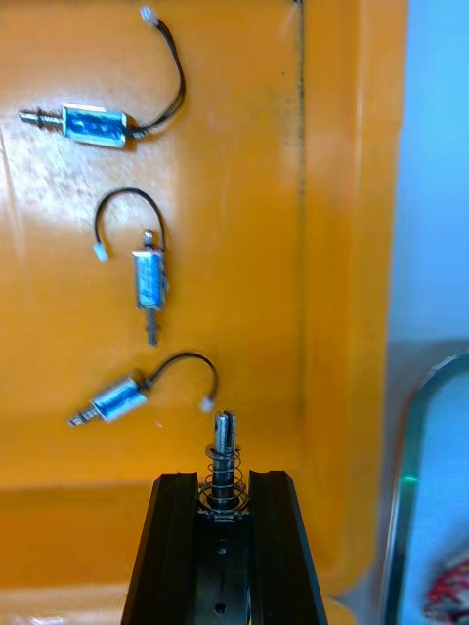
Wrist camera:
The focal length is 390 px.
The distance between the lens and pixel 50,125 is 18.7 cm.
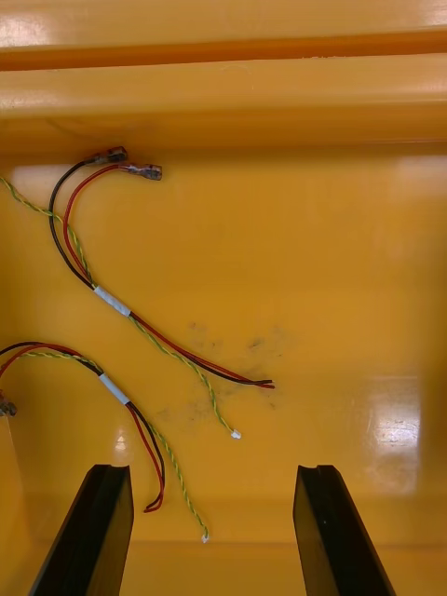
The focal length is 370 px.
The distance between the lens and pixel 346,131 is 16.0 cm.
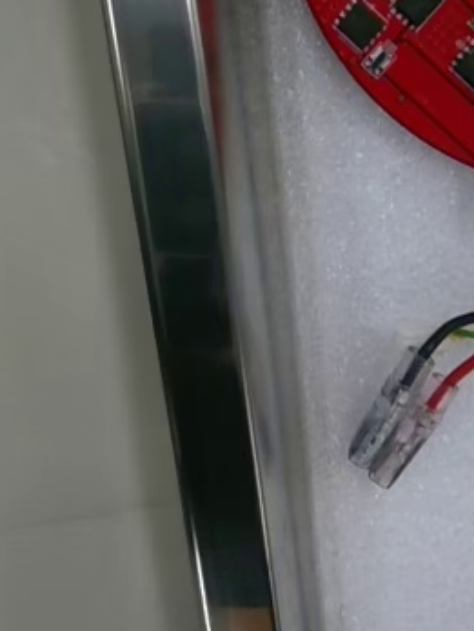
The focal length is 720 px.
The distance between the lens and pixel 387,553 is 13.6 cm.
